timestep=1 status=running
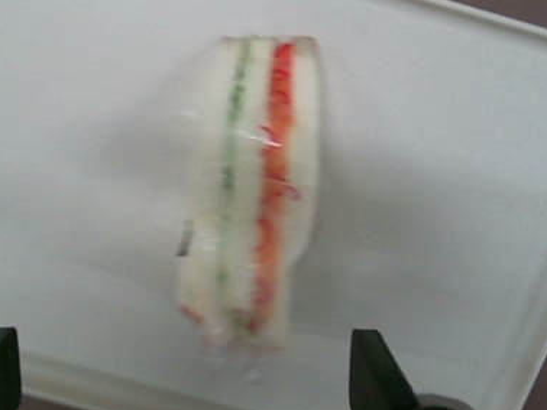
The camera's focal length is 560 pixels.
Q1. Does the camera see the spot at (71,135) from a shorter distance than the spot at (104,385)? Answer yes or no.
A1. Yes.

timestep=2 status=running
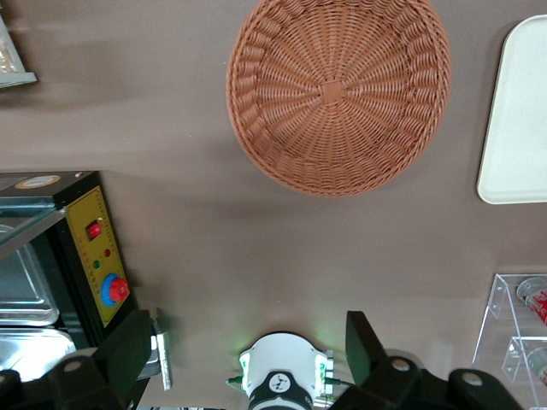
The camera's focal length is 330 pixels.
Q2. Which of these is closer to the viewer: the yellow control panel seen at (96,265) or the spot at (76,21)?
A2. The spot at (76,21).

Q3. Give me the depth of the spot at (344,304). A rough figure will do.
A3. 0.66m or so.

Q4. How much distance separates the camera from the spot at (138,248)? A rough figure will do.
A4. The camera is 0.63m from the spot at (138,248).

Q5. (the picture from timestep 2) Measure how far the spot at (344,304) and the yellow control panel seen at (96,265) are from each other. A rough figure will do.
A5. 0.46m

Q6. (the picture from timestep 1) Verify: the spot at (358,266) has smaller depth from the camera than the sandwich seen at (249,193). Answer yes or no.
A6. No.

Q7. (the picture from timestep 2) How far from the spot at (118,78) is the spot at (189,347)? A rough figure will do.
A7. ~0.56m

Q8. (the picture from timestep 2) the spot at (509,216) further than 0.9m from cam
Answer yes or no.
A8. No.

